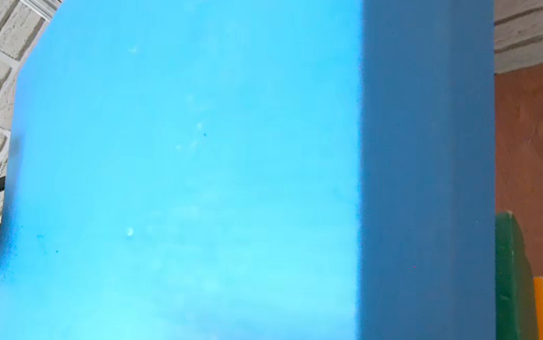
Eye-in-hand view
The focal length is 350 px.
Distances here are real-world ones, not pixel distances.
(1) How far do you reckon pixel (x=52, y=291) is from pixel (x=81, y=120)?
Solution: 7.5 centimeters
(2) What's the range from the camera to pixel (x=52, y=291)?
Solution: 16.1 centimeters
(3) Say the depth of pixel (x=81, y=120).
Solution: 16.1 centimeters
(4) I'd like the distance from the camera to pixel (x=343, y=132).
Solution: 6.1 centimeters
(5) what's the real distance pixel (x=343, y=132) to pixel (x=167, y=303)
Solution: 6.4 centimeters
